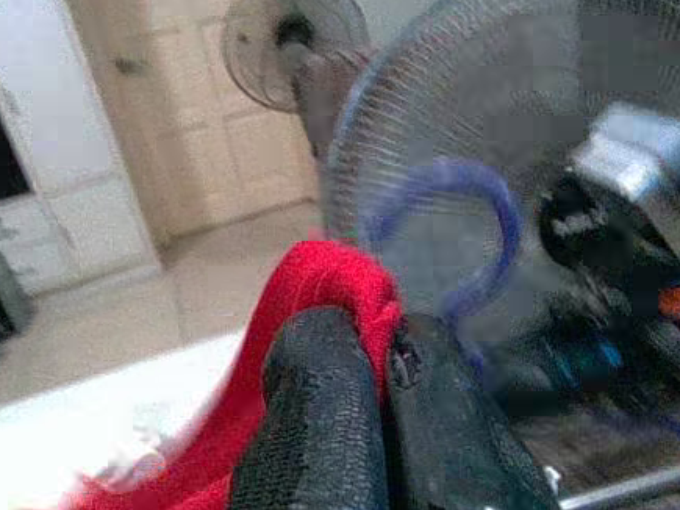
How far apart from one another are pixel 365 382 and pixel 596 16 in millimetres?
498

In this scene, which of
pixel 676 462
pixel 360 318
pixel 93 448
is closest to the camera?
pixel 360 318

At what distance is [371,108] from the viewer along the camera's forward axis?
55.1cm

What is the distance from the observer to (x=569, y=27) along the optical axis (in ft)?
1.639

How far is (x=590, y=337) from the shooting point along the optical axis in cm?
24.0

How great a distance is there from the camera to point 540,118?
0.533m

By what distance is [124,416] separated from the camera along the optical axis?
1.501 ft

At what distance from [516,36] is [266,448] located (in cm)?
50.4

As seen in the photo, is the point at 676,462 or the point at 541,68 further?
the point at 676,462

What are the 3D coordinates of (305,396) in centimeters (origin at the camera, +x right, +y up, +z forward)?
(-0.4, -1.5, 6.7)

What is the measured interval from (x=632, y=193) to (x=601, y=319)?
57mm

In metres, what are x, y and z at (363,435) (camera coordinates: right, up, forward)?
(0.002, -0.018, 0.063)

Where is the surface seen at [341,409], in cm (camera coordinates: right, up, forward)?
(0.0, -1.6, 6.5)

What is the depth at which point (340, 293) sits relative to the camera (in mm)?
97

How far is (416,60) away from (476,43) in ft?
0.156

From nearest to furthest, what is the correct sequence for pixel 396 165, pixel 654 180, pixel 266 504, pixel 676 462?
1. pixel 266 504
2. pixel 654 180
3. pixel 396 165
4. pixel 676 462

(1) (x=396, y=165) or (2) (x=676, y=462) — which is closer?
(1) (x=396, y=165)

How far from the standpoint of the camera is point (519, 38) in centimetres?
50.9

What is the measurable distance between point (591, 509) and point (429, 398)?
73.1 centimetres

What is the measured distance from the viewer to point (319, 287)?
102 mm

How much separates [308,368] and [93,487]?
390 millimetres

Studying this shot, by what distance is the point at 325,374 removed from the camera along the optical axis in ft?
0.231

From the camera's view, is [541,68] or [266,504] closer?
[266,504]
